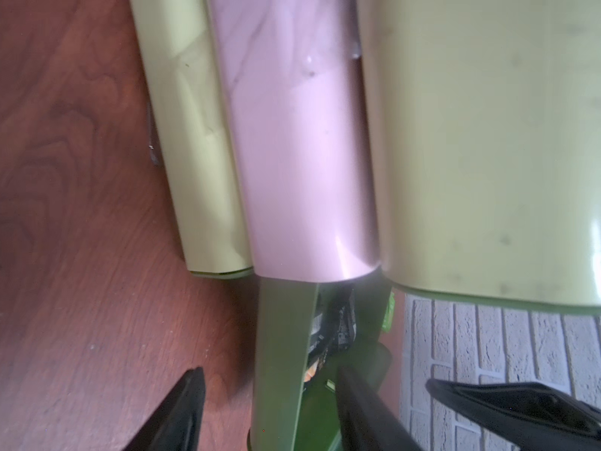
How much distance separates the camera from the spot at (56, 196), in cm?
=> ~13.5 cm
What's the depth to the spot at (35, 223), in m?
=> ~0.127 m
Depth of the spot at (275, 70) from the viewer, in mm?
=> ~101 mm
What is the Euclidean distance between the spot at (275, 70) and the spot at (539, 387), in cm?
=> ~22.6 cm
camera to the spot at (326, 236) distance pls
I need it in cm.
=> ~11.1 cm
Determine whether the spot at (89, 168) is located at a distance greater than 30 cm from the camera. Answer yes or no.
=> No
